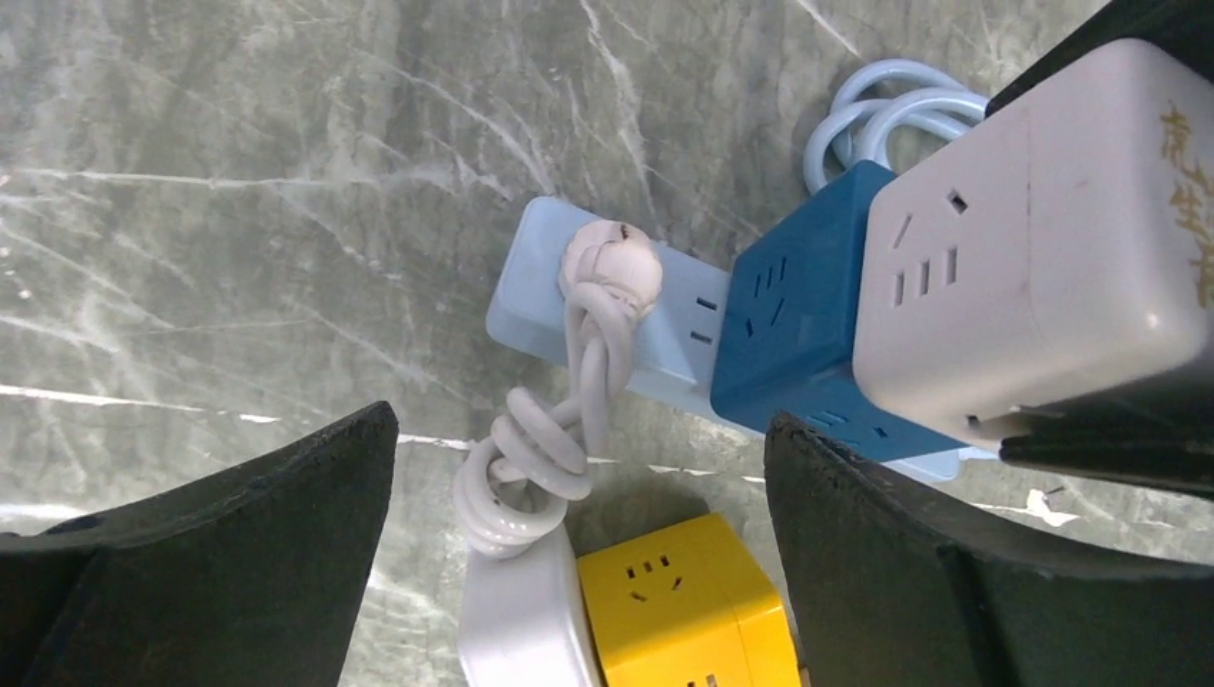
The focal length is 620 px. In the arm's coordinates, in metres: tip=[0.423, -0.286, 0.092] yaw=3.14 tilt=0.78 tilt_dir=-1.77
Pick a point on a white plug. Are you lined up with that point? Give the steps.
White plug: pixel (1038, 279)
Spot straight below the gripper: (578, 416)
Error right in the image ≈ 0.064 m
Error up in the image ≈ 0.035 m
Image right, in the arm's axes = (cos(yaw), sin(yaw)) = (cos(3.14), sin(3.14)) = (-1.000, 0.002)
Image up, in the arm's axes = (-sin(yaw), cos(yaw)) = (-0.002, -1.000)
Move = error right * image right + error up * image up = 0.064 * (-1.000, 0.002) + 0.035 * (-0.002, -1.000) = (-0.064, -0.035) m
New position = tip + move = (0.423, -0.286) + (-0.064, -0.035) = (0.359, -0.321) m
Distance to move = sqrt((-0.064)^2 + (-0.035)^2) = 0.073 m
Lined up (within 0.02 m)? 0.073 >= 0.02, so no
